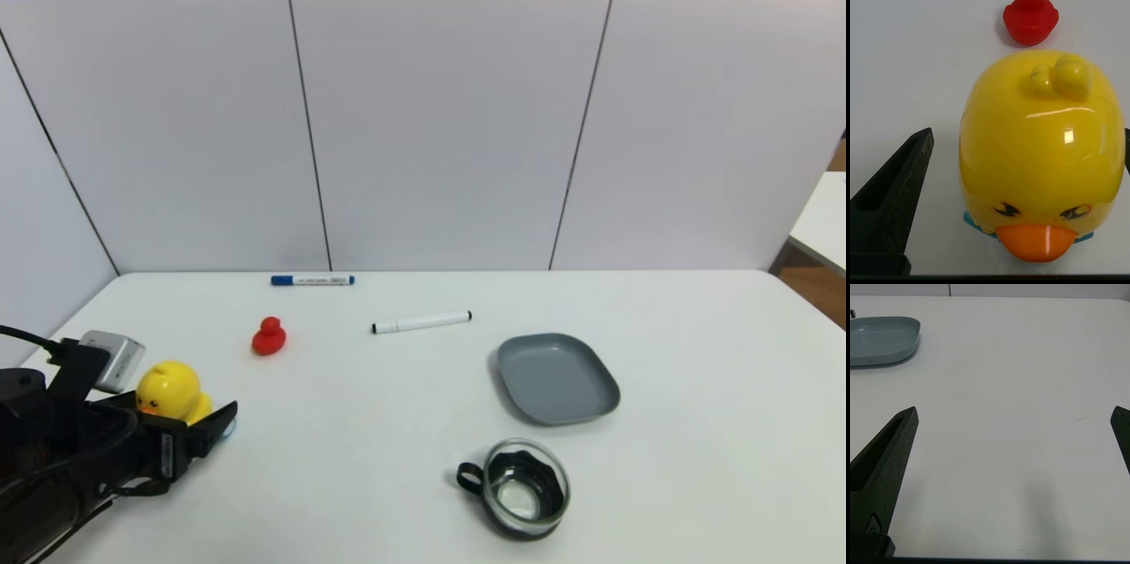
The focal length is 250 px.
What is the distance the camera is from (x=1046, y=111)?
62 mm

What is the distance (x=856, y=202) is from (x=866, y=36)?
0.717ft

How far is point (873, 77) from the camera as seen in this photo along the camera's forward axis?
221mm

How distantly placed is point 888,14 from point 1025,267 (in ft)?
0.856

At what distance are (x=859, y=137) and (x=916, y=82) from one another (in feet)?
0.206

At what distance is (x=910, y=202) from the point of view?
0.092 m

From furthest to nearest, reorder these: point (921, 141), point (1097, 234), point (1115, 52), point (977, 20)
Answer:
point (977, 20)
point (1115, 52)
point (1097, 234)
point (921, 141)

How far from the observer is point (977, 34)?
23.3cm

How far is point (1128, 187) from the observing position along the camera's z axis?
15.9cm

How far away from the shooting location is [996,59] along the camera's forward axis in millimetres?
218

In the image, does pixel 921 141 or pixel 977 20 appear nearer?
pixel 921 141

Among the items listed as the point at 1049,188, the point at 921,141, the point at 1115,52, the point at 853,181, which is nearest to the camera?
the point at 1049,188

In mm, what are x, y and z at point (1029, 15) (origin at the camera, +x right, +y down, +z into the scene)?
(32, -100, 200)

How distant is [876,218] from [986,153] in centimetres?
3.7

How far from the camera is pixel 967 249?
15.3 centimetres

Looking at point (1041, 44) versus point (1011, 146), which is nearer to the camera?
point (1011, 146)

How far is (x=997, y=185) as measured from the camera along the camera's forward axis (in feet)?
0.212

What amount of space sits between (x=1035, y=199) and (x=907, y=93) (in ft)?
0.577

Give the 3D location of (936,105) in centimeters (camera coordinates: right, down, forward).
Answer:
(-4.2, -2.7, 20.2)

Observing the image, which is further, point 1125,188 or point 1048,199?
point 1125,188

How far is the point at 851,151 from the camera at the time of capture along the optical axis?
191 millimetres

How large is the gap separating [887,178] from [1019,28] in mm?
163

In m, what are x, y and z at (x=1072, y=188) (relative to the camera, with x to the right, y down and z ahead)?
(0.021, 0.012, 0.061)
